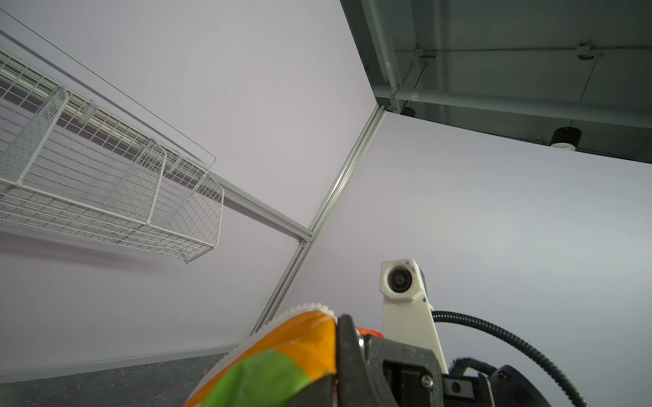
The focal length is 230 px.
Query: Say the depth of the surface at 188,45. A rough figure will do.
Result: Roughly 39 centimetres.
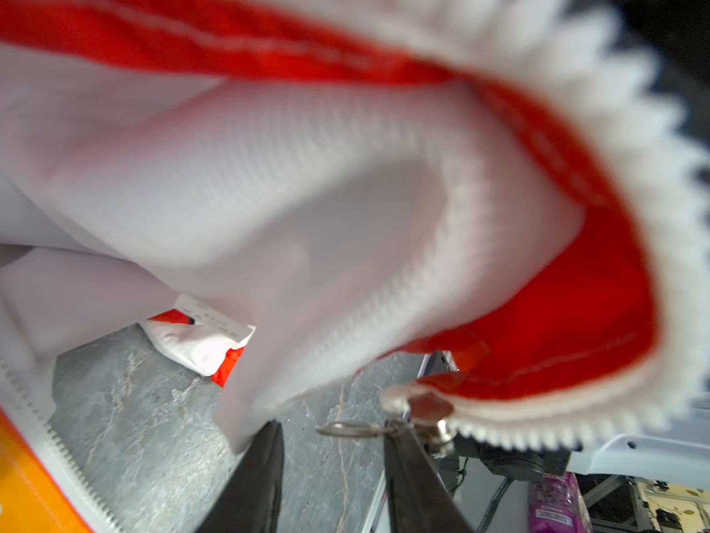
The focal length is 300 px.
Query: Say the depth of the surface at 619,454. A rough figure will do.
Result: Roughly 27 centimetres.
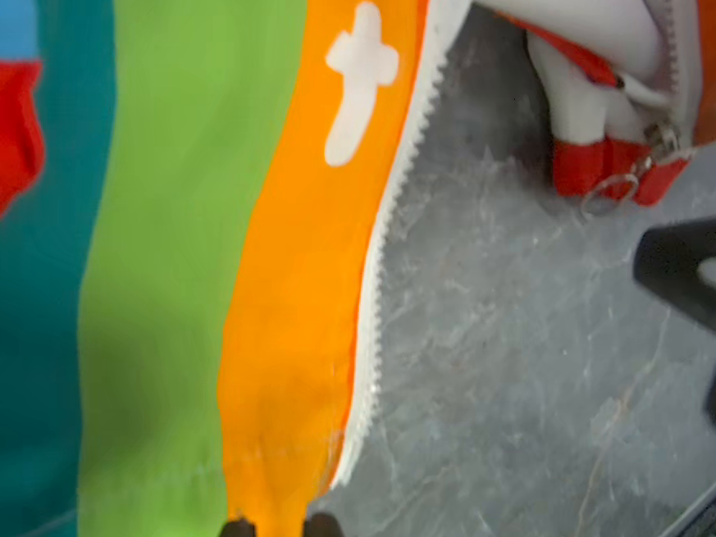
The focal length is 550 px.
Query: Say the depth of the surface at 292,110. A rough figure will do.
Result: Roughly 11 centimetres.
